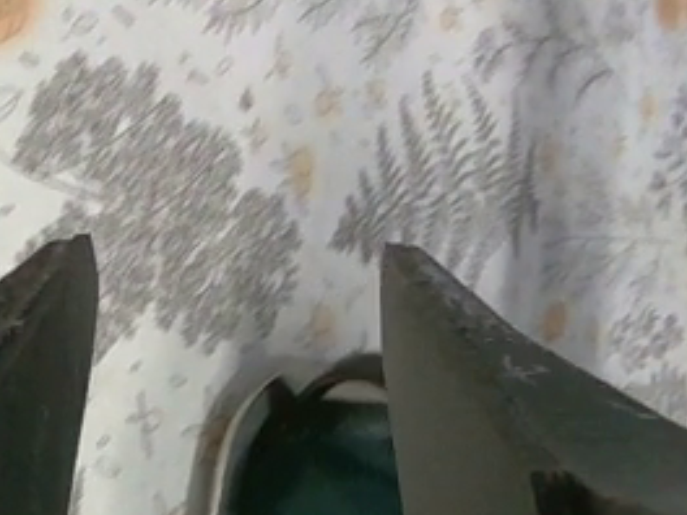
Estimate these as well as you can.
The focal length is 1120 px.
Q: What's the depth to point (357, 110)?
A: Around 0.420 metres.
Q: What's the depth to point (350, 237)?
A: Around 0.425 metres.
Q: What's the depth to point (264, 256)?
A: Around 0.387 metres.
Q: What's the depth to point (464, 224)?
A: Around 0.489 metres.
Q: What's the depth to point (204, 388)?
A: Around 0.371 metres.
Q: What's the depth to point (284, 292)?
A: Around 0.398 metres.
